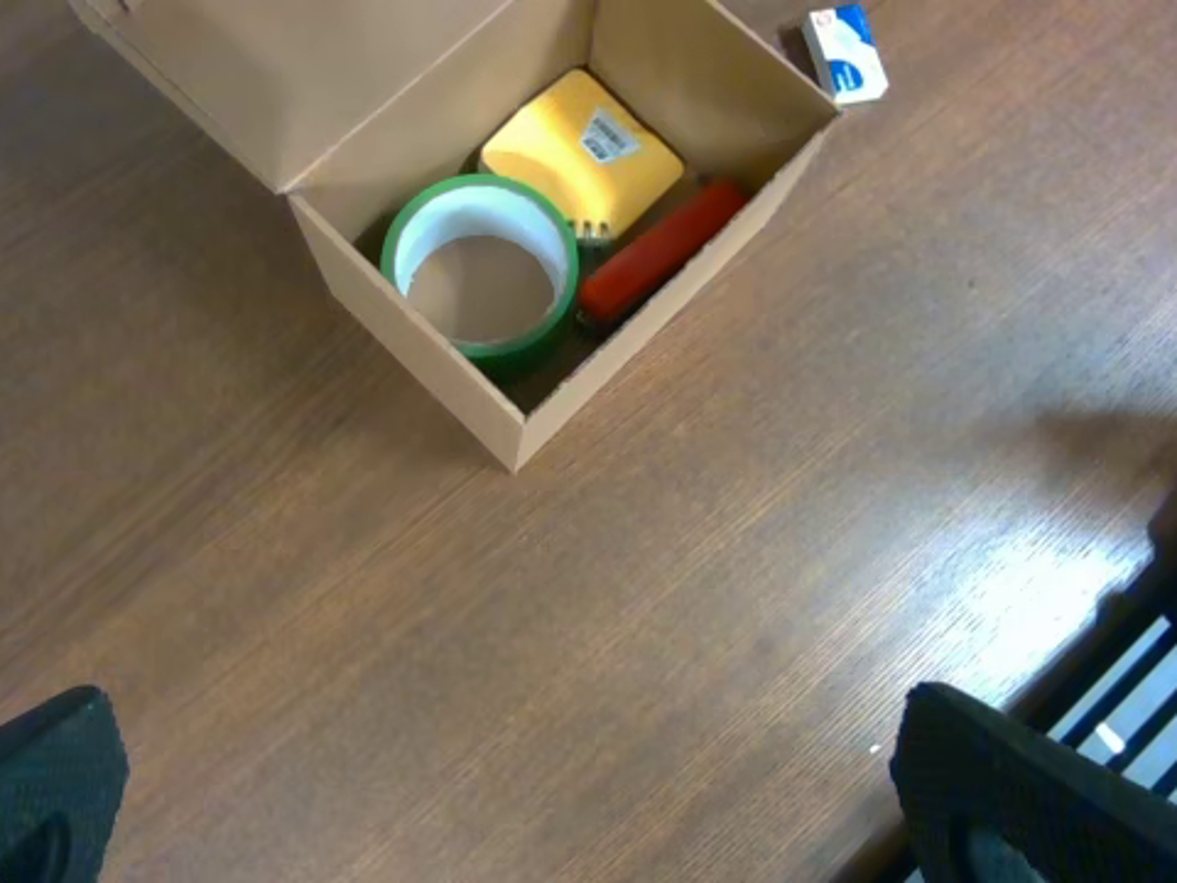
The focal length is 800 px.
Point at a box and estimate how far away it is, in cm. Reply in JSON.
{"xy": [351, 94], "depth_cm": 32.7}
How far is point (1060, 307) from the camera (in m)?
0.42
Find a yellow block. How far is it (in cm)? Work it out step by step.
Location: (575, 145)
Edge pixels: (524, 109), (640, 215)
Size in pixels = sqrt((640 - 524)^2 + (215 - 109)^2) = 157 px
Actual size ≈ 8.0 cm
Depth = focal length * actual size / size in pixels = 800 * 8.0 / 157 = 40.8 cm
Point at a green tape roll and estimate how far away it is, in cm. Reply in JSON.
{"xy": [476, 204], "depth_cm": 38.6}
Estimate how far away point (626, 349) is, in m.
0.35
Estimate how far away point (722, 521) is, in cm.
39.2
